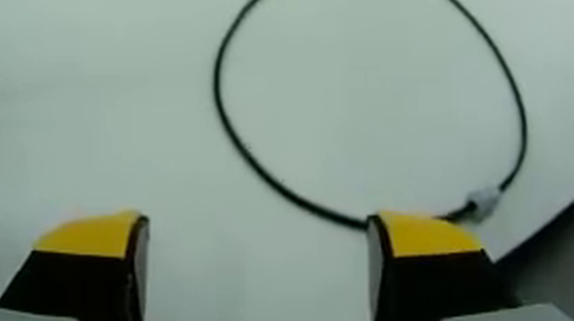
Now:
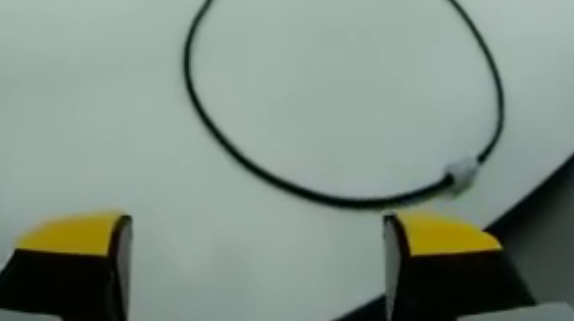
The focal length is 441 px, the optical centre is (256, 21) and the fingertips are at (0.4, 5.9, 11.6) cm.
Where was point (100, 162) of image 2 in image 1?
[124, 172]
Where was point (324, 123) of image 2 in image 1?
[350, 145]
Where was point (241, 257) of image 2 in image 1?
[261, 275]
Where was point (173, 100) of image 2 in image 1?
[200, 115]
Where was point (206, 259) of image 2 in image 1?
[224, 275]
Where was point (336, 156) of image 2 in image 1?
[362, 179]
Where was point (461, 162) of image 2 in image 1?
[483, 190]
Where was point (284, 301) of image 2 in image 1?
[300, 320]
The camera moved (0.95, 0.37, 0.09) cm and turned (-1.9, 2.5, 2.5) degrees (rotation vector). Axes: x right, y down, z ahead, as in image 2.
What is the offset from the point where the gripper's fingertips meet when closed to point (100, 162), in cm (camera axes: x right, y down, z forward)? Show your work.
In image 1: (124, 172)
Lens distortion: too large to triangulate
Depth by eye ≈ 29.8 cm
Right of the camera ≈ -11.5 cm
Down from the camera ≈ 10.4 cm
From the fingertips = (right, down, depth) - fingertips = (-11.5, 10.4, 29.8) - (0.4, 5.9, 11.6) = (-11.9, 4.5, 18.2) cm
Would closing now pinch that exact spot? no
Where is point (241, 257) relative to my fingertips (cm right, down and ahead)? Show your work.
In image 1: (261, 275)
Lens distortion: too large to triangulate
Depth by eye ≈ 25.7 cm
Right of the camera ≈ -1.0 cm
Down from the camera ≈ 15.4 cm
From the fingertips = (right, down, depth) - fingertips = (-1.0, 15.4, 25.7) - (0.4, 5.9, 11.6) = (-1.4, 9.5, 14.1) cm
Would closing now pinch that exact spot? no
